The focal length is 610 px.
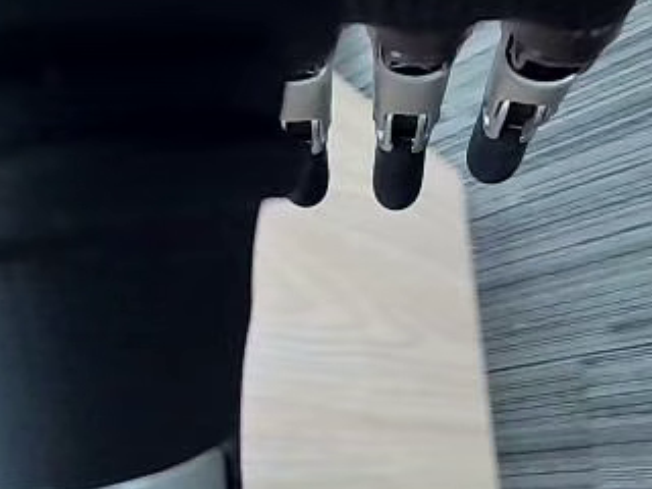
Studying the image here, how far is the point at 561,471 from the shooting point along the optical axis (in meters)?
0.605

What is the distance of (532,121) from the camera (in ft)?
0.533

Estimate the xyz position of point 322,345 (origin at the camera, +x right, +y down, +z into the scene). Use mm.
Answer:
(-2, 73, 439)

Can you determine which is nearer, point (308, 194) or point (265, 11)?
point (265, 11)

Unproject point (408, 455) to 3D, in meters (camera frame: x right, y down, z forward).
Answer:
(0.071, 0.180, 0.505)

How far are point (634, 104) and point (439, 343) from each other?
318mm

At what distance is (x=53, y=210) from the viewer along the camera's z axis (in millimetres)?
48

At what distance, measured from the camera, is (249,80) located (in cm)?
6.0

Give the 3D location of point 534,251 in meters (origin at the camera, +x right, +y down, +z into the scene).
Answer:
(0.230, 0.010, 0.692)

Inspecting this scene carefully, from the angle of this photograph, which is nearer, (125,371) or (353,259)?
(125,371)

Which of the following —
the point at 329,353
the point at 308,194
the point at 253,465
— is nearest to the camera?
the point at 308,194

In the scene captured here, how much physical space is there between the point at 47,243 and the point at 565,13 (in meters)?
0.081

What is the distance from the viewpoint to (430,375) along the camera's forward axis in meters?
0.576

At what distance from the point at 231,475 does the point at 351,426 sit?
39.8 cm

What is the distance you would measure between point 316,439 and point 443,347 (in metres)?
0.241

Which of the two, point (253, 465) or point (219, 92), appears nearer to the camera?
point (219, 92)

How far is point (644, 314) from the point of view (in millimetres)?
604

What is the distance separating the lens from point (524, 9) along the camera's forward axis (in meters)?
0.094

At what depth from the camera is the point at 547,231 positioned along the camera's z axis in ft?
2.265

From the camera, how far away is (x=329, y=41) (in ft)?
0.225

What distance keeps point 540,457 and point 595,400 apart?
8.2cm

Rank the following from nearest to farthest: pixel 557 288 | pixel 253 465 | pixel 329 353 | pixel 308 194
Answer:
pixel 308 194
pixel 253 465
pixel 329 353
pixel 557 288

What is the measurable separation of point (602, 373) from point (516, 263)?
0.154m
